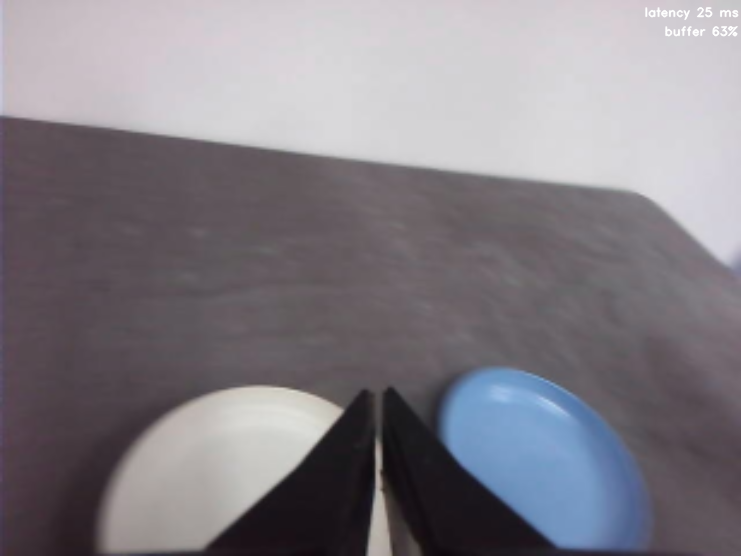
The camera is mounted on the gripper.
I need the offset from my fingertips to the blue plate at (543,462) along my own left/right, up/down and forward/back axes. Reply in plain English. Reaching the blue plate at (543,462) means the fingers travel 0.153 meters to the right, 0.263 meters down and 0.298 meters forward.
